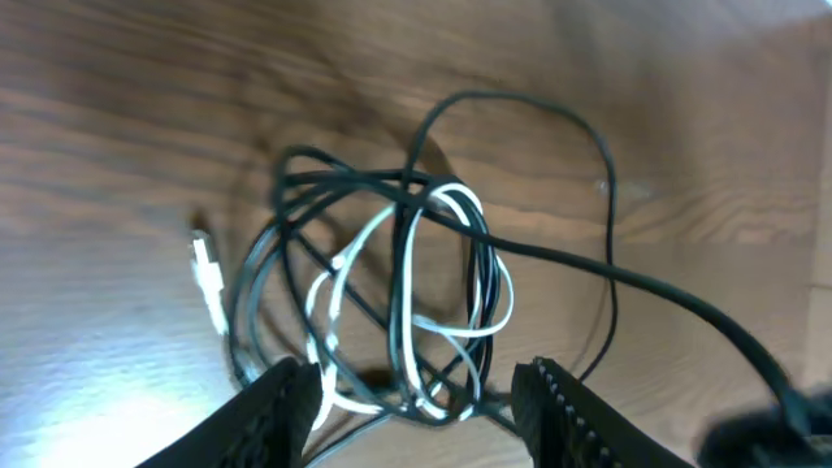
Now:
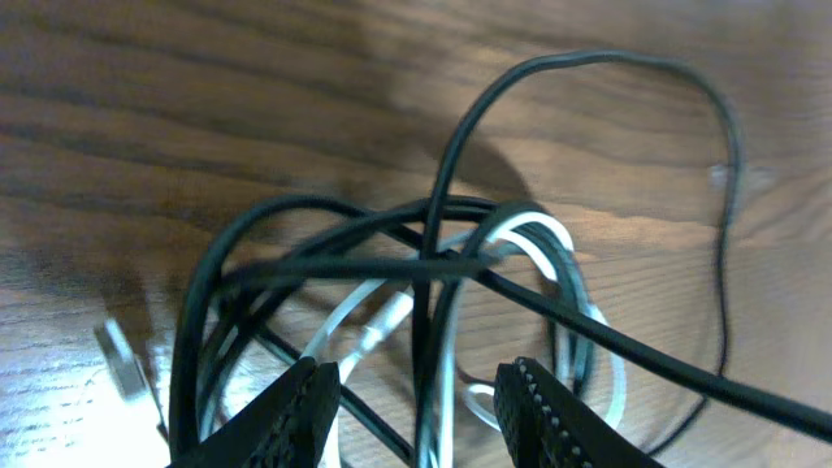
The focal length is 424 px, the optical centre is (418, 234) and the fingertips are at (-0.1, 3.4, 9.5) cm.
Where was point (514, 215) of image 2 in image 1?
[446, 183]
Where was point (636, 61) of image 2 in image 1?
[534, 103]
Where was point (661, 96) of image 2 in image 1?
[550, 130]
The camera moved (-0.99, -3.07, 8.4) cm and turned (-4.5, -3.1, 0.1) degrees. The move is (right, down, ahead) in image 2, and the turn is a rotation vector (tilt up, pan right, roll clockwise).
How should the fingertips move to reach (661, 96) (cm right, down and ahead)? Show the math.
Match in image 1: (550, 130)
Lens distortion: small
With the camera's turn undone = (550, 130) rotated by (4.5, 3.1, -0.1) degrees = (579, 91)
Parallax in x = 579 − 661 = -82 px
Pixels from centre = 579 − 418 = 161 px
Depth = (focal length × move right − pixels from centre × move ahead) / parallax = (424 × (-0.99) − 161 × 8.4) / (-82) = (-419.76 − 1352.4) / (-82) = -1772.16 / (-82) = 21.6 cm
Right of the camera = (x − centre x) × depth / focal length = (661 − 418) × 21.6 / 424 = 12.4 cm
Down from the camera = (y − centre y) × depth / focal length = (96 − 234) × 21.6 / 424 = -7.0 cm
Offset = (right, down, depth) − fingertips = (12.4, -7.0, 21.6) − (-0.1, 3.4, 9.5) = (12.5, -10.4, 12.1) cm
Would the fingertips close on that exact spot? no
